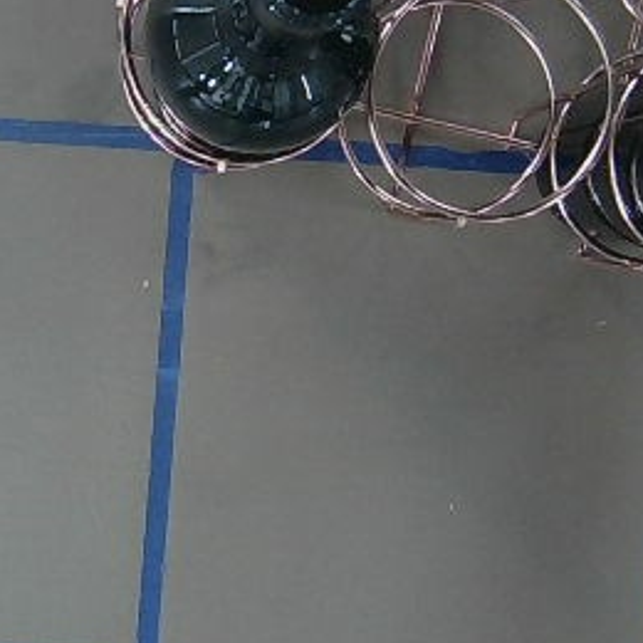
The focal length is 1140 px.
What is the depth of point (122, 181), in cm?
50.6
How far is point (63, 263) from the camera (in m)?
0.508
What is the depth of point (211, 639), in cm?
52.5
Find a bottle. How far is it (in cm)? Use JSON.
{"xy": [258, 11], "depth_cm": 26.5}
